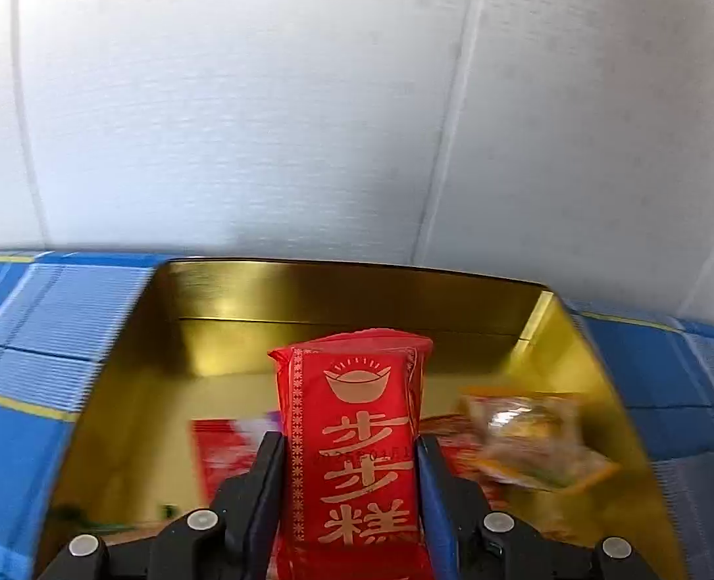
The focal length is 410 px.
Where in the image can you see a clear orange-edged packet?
(536,438)

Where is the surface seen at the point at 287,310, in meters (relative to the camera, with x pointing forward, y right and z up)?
(0.279, -0.049, -0.014)

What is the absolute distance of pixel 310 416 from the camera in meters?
0.11

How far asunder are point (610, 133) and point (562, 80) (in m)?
0.07

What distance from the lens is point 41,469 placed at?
16.6 centimetres

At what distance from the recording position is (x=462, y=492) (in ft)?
0.27

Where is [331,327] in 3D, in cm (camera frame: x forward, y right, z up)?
(29.1, -1.9, -2.7)

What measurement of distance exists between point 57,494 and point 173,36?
0.32m

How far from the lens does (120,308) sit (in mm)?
282

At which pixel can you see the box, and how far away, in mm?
[352, 300], 280 mm

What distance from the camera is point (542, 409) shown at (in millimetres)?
220

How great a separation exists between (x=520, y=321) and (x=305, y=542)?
255 mm

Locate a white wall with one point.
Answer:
[286, 76]

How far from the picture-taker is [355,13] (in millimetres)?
251

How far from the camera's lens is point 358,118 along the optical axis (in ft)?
1.00

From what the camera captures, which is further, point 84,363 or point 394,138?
point 394,138

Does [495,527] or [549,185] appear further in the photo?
[549,185]

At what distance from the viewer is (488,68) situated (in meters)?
0.28

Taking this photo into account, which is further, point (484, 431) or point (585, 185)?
point (585, 185)

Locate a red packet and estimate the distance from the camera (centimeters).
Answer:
[362,471], 9.9 centimeters

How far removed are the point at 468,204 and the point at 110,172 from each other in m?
0.33
